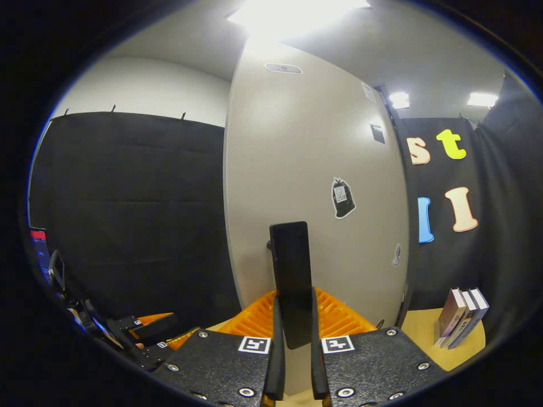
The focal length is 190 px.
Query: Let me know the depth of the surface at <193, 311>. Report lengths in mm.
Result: The surface at <193, 311> sits about 825 mm away.
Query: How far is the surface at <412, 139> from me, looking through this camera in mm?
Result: I'd estimate 869 mm.
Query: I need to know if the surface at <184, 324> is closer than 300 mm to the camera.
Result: No
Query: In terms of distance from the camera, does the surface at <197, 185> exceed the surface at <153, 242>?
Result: Yes
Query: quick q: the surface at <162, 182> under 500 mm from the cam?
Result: No
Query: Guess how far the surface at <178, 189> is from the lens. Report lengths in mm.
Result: Maybe 902 mm.
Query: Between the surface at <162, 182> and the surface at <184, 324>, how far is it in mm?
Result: About 950 mm apart.
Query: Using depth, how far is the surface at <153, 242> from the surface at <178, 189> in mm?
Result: approx 354 mm
